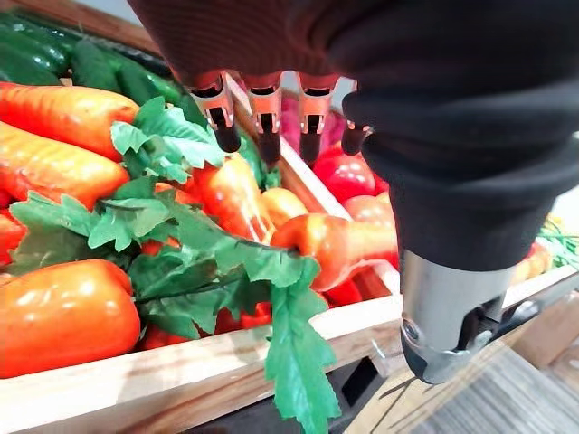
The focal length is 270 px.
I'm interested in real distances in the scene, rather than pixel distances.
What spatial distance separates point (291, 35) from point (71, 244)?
0.139 m

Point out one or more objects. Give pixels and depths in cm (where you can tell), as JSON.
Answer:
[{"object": "wooden display crate", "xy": [137, 380], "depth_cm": 9.8}, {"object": "green fabric leaves", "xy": [208, 263]}]

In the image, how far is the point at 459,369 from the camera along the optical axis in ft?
0.343

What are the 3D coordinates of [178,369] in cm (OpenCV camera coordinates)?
(-4.6, 5.6, 10.6)

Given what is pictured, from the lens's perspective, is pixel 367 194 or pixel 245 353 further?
pixel 367 194

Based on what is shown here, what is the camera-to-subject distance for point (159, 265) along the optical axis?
139 millimetres

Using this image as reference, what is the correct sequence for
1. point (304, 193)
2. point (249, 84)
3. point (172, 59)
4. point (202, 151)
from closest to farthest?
1. point (172, 59)
2. point (249, 84)
3. point (202, 151)
4. point (304, 193)

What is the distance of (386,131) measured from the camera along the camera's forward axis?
0.062 m

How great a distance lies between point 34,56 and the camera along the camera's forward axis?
0.304 meters

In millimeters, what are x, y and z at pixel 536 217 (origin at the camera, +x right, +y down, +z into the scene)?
(55, -2, 63)

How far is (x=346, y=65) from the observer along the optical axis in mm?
61

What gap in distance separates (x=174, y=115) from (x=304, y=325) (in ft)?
0.568

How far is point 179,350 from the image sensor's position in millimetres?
111

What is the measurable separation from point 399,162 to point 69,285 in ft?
0.389

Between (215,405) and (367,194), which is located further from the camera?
(367,194)

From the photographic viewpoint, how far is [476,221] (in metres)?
0.063

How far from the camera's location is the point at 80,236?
13.5cm
